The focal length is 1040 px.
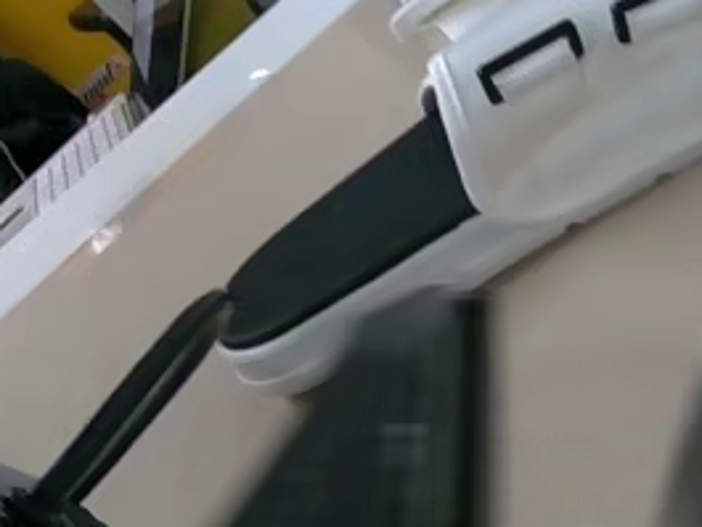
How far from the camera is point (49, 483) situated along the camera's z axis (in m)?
0.25

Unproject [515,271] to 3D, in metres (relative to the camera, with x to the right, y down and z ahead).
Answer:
(0.055, 0.003, 0.342)

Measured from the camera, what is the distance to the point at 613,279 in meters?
0.31

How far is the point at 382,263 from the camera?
342 mm

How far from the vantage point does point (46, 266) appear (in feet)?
2.17

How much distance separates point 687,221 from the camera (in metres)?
0.31

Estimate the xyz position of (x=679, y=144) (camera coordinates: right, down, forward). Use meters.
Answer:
(0.102, -0.037, 0.310)

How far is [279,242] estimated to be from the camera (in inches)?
15.78

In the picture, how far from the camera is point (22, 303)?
0.65m

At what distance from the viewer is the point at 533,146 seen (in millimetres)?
307

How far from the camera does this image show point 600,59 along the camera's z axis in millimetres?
296
